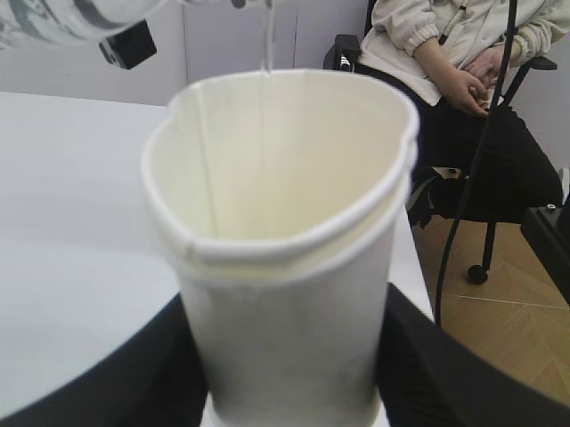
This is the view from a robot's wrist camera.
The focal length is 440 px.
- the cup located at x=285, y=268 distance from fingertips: 2.1 inches.
